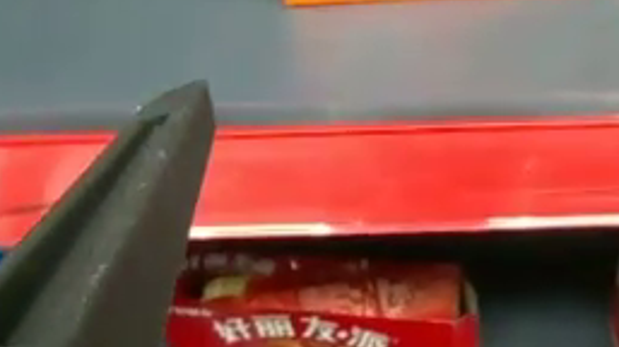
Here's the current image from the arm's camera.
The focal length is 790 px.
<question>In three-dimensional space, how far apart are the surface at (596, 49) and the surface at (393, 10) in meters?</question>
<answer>0.087m</answer>
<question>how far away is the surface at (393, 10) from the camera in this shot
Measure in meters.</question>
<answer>0.329m</answer>
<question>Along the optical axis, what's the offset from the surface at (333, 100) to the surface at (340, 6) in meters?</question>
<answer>0.050m</answer>
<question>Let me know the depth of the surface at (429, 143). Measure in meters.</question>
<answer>0.278m</answer>
